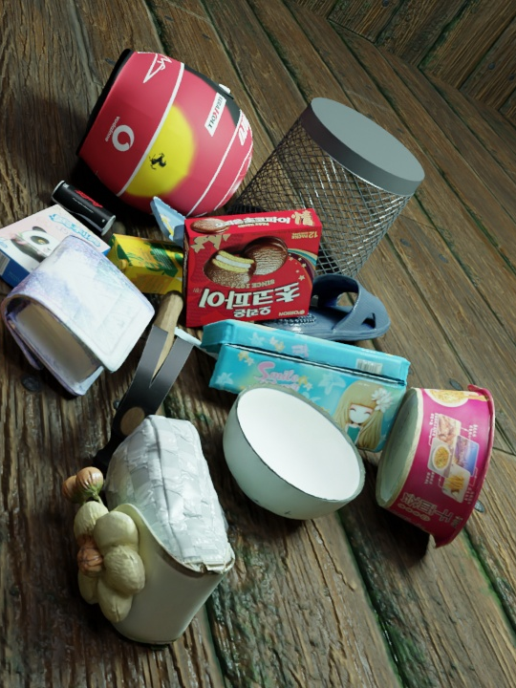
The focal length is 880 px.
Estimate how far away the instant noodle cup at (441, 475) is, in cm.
96.7
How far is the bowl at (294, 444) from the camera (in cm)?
89.7
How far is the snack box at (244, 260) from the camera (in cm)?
103.8
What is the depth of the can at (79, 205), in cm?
111.5
